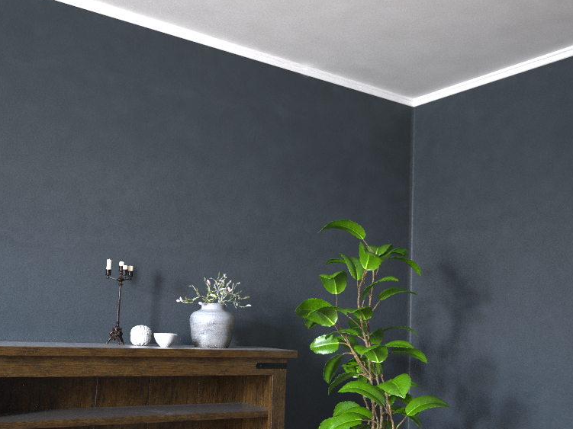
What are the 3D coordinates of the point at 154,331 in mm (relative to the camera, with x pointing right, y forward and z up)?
(-727, 3688, -647)

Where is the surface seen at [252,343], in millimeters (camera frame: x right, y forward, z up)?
(-202, 4046, -777)

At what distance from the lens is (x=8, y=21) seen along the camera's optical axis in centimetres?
342

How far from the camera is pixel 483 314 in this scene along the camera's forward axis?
432 centimetres

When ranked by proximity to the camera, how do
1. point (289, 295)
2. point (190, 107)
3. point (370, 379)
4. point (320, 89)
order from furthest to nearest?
point (320, 89) > point (289, 295) > point (190, 107) > point (370, 379)

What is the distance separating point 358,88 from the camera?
15.6 feet

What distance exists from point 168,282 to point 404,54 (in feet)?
6.60

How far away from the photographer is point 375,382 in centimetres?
457

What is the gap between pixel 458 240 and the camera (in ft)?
15.0

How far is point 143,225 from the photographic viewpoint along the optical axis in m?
3.72

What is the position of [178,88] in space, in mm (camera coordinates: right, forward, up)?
(-625, 3943, 734)

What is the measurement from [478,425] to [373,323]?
36.6 inches

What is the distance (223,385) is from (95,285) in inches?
37.2

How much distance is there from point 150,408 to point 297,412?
1088 millimetres

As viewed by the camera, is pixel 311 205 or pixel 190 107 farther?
pixel 311 205

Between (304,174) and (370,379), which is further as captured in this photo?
(304,174)

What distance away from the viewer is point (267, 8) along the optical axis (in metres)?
3.69

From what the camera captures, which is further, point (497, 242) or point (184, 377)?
point (497, 242)

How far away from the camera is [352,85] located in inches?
186

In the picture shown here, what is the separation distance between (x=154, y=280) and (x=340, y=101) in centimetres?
184

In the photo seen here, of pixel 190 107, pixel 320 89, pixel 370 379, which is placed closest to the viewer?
pixel 370 379

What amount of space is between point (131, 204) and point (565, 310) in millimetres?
2511

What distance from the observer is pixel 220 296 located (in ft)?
13.0
